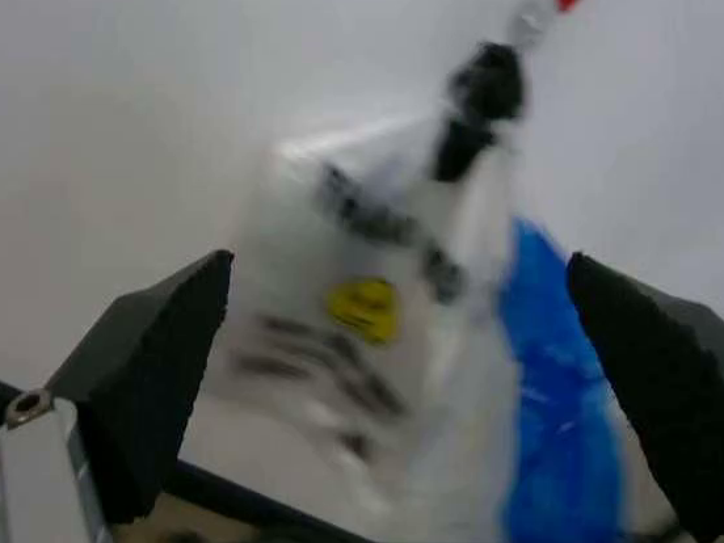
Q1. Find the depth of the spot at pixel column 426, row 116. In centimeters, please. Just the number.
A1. 42.2

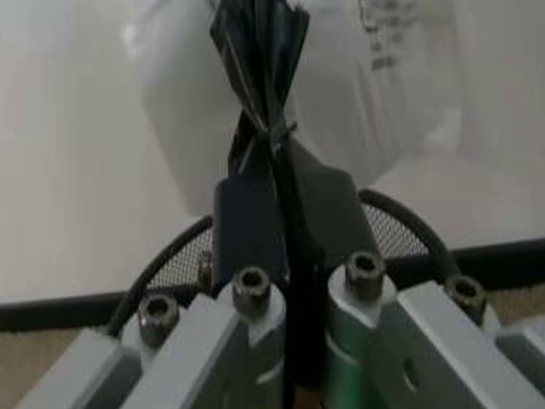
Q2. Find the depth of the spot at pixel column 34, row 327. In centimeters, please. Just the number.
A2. 80.8

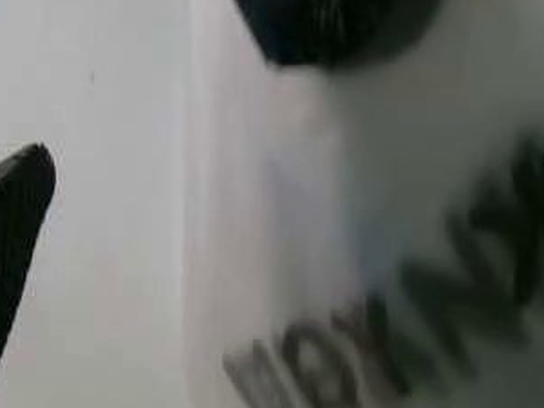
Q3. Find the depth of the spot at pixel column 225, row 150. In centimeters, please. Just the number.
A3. 20.3

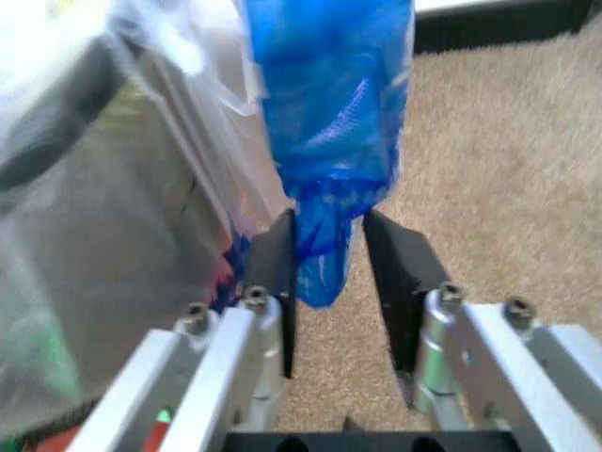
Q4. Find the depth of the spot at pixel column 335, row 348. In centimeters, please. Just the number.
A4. 29.6

